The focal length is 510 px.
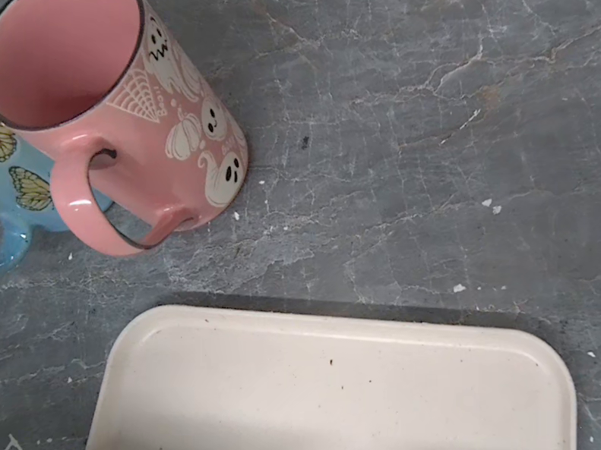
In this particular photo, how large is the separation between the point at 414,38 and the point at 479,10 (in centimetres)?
4.8

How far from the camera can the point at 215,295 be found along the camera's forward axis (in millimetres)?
338

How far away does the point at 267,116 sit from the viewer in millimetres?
376

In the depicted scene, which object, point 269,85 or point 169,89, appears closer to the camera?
point 169,89

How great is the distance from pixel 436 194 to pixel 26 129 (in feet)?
0.683

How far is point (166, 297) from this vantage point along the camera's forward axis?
350 mm

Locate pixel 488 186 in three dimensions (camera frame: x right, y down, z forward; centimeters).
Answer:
(11.6, -2.3, 30.2)

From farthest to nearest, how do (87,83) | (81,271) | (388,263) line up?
(81,271) > (87,83) > (388,263)

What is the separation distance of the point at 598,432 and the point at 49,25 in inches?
13.58

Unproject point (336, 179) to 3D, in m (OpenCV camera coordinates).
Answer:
(0.026, -0.027, 0.340)

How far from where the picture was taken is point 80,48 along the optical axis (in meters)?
0.319

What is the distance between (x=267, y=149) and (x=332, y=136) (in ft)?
0.147

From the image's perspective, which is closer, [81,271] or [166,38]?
[166,38]

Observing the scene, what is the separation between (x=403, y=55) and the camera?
0.358m

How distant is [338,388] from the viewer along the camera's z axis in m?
0.286

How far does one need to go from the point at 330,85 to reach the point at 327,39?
0.036m

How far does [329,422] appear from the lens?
281mm

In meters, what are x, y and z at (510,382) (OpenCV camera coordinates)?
(0.113, 0.079, 0.253)

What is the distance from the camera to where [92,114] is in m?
0.256

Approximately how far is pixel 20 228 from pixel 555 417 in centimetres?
33.8

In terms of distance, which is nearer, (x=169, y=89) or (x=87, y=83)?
(x=169, y=89)

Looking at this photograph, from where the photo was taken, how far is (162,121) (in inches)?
11.09

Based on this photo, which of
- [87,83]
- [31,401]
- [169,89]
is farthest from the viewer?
[31,401]
